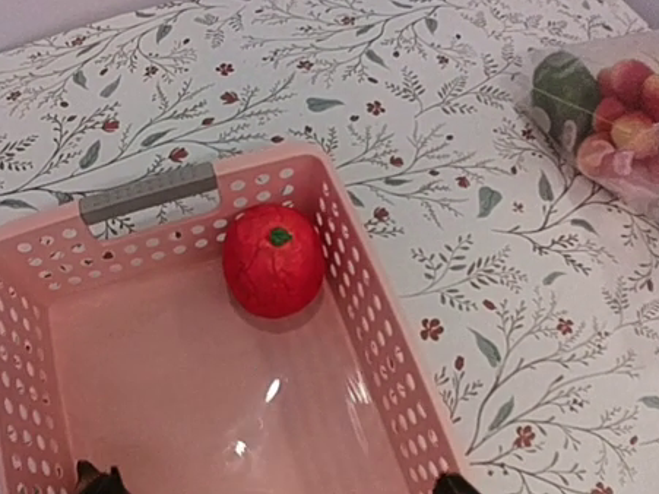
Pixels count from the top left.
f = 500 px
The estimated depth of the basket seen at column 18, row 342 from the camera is 24.1 cm.
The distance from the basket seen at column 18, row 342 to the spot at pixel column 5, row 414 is 5.3 cm.
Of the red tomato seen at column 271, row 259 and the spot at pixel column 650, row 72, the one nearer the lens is the red tomato seen at column 271, row 259.
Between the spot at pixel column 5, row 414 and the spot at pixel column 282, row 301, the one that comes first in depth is the spot at pixel column 5, row 414.
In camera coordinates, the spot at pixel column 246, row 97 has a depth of 41.5 cm.
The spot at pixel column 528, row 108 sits 44.2 cm from the camera.
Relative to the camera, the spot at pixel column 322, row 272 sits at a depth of 29.0 cm.
